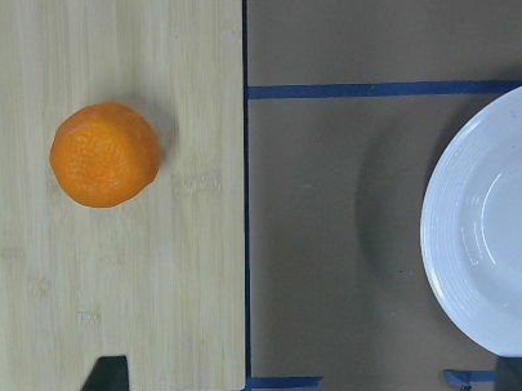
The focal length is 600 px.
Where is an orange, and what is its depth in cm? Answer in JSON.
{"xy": [103, 152], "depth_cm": 38.8}
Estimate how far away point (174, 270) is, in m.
0.472
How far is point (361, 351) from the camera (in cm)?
49.3
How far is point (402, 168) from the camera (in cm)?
47.0
